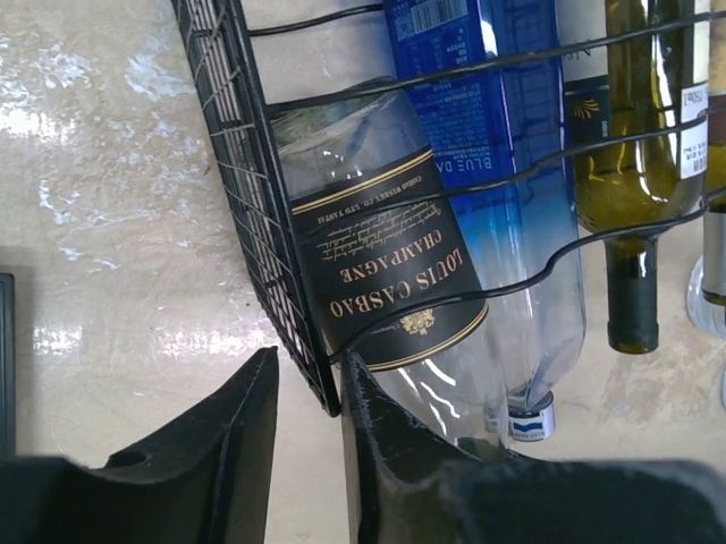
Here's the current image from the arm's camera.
> How much distance lies between the spot at 44,273 and the spot at 186,128, point to point in inches?
About 4.0 inches
> Which has more distance from the camera: the spot at 22,35 or the spot at 621,37?
The spot at 621,37
> How far does the spot at 44,273 lie from the point of view of this shot in inches?
About 9.1 inches
> Camera-to-spot at 641,116 range in inches?
About 9.9 inches
